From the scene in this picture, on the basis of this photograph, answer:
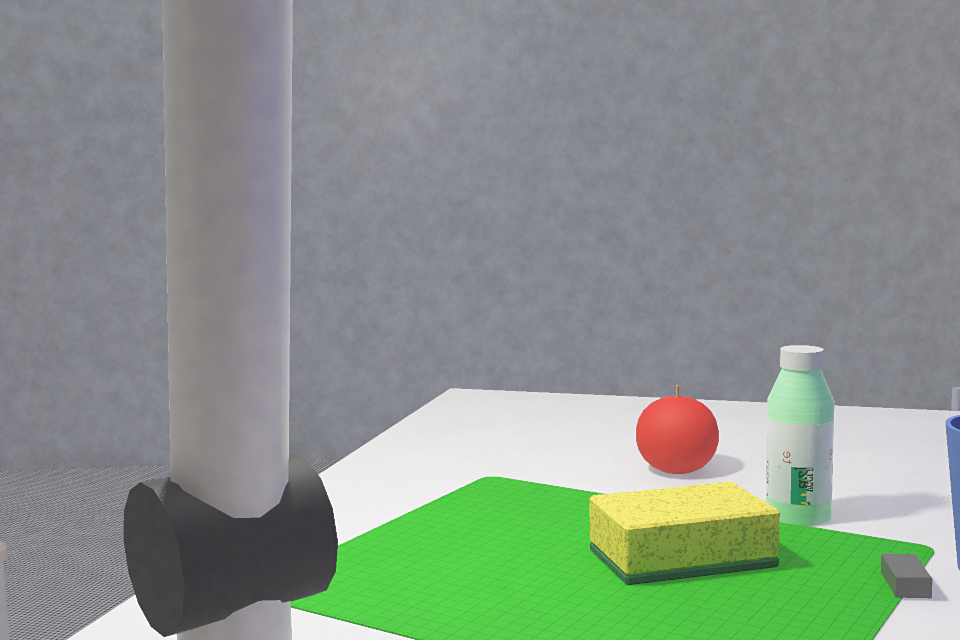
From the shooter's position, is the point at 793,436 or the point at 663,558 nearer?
the point at 663,558

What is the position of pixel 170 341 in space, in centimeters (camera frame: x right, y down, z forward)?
(-12.8, 0.9, 48.9)

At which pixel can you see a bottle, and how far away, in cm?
[800, 439], 83.9 cm

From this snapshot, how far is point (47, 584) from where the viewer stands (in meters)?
3.109

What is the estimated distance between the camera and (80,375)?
13.656ft

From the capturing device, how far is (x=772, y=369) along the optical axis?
4301mm

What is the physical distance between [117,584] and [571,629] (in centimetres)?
267.0

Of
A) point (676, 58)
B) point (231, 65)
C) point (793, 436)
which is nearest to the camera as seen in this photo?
point (231, 65)

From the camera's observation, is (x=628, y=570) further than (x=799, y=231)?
No

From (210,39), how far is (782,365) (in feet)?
1.748

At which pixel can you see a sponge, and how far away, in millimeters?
(683, 532), 746 millimeters

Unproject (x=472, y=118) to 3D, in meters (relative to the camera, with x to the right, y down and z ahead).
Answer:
(-0.026, -0.700, 4.102)

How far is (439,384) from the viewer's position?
166.94 inches

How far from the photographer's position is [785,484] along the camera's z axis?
0.849 meters

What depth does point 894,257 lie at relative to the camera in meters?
4.263

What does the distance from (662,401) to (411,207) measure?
3.217 m

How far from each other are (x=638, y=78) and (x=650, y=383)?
1.087 meters

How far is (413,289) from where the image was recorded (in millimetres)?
4182

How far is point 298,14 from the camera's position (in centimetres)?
401.6
